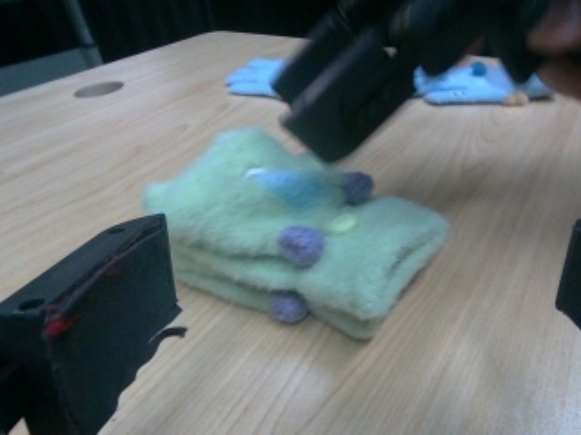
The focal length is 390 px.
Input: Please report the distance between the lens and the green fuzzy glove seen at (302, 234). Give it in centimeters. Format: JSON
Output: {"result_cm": 14.4}
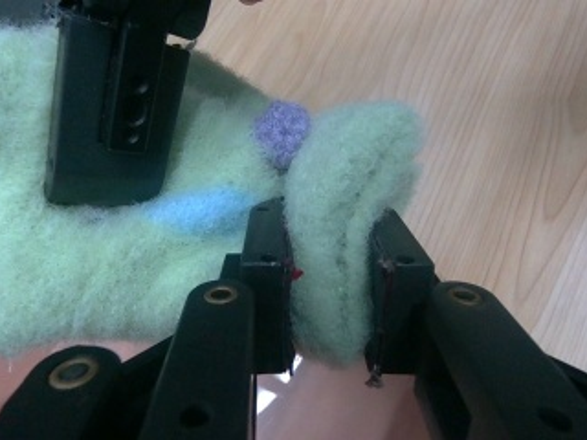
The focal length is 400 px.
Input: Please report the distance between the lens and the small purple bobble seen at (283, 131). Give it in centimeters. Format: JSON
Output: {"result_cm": 10.8}
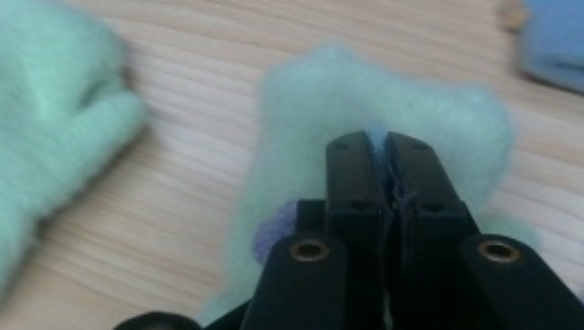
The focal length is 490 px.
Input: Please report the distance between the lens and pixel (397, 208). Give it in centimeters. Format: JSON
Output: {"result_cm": 8.4}
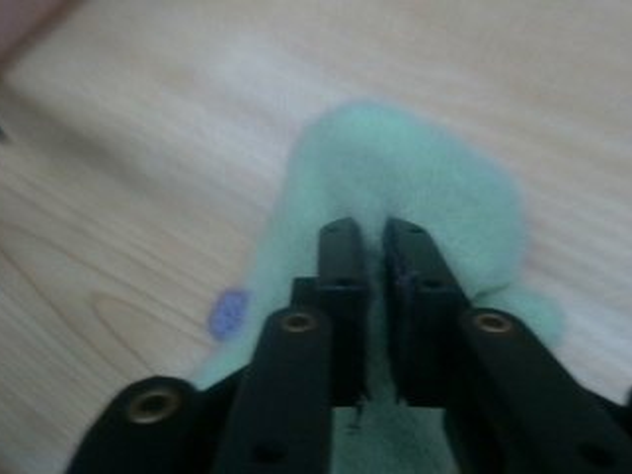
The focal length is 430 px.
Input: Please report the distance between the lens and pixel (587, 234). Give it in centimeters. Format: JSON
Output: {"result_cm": 12.8}
